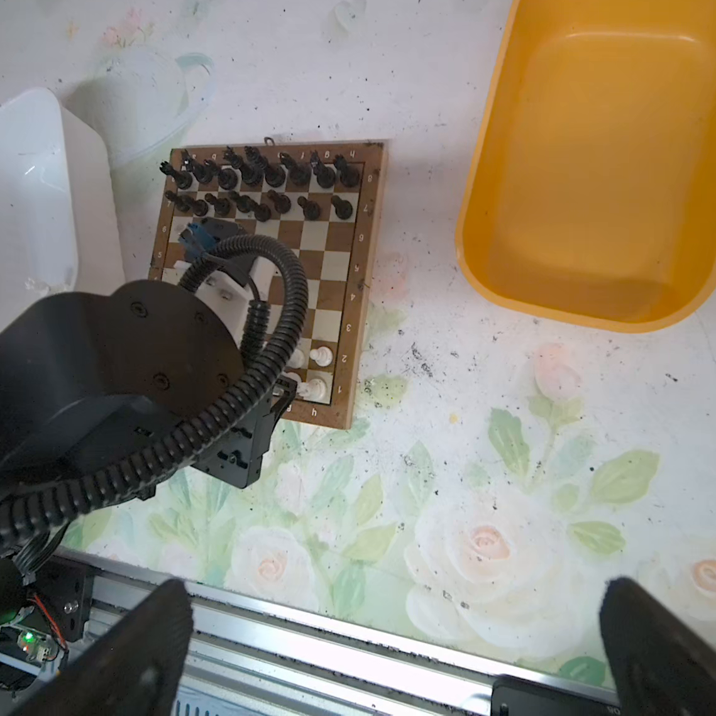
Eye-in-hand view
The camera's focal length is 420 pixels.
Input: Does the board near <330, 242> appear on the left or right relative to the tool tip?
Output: For the board near <330, 242>, it's left.
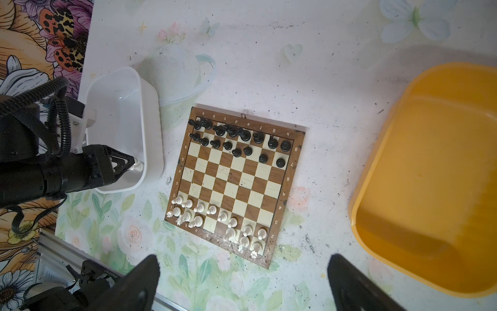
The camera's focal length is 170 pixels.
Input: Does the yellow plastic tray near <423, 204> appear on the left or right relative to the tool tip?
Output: For the yellow plastic tray near <423, 204>, it's right.
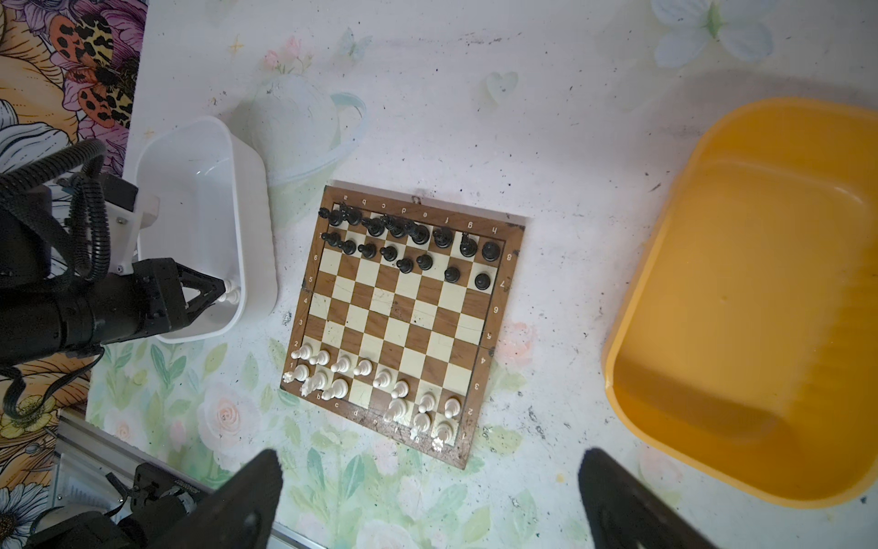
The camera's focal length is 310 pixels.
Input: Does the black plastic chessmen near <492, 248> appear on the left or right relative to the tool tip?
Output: For the black plastic chessmen near <492, 248>, it's right.
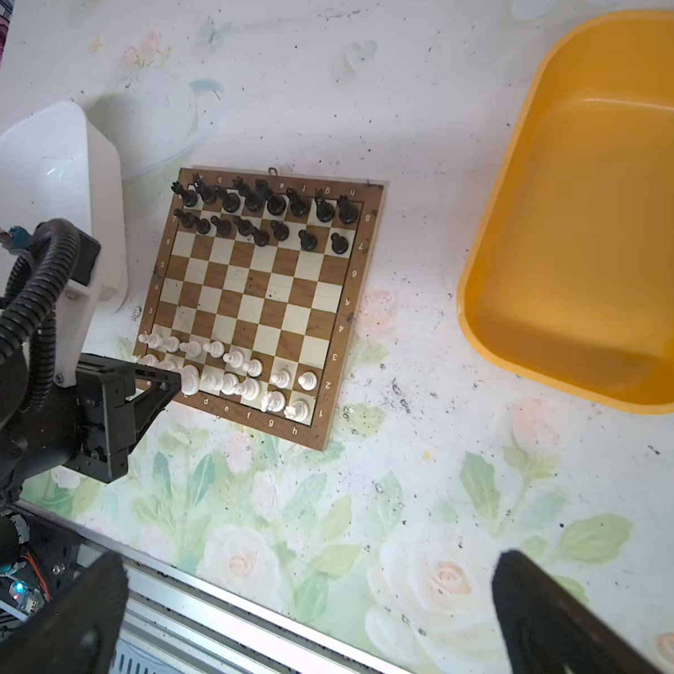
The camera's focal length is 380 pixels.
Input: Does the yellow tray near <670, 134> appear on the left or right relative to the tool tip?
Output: For the yellow tray near <670, 134>, it's right.
